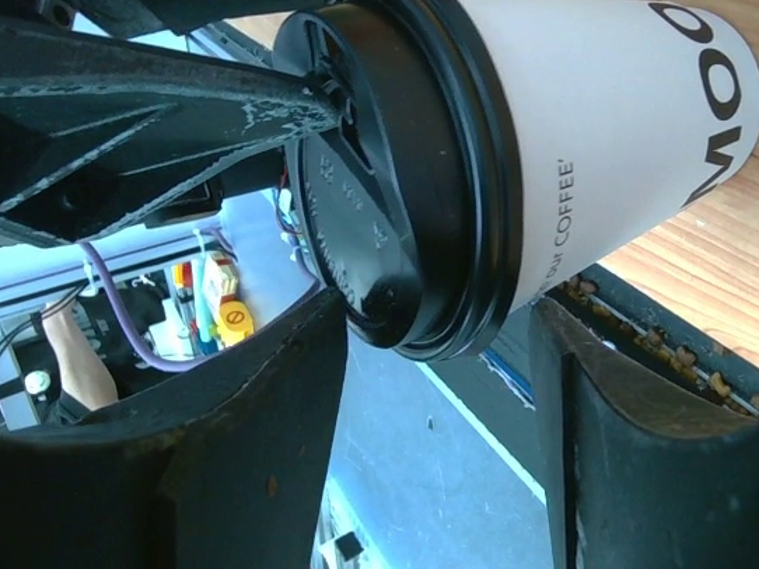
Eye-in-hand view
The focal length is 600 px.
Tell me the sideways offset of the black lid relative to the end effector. left 4 mm
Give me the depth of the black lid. 108 mm
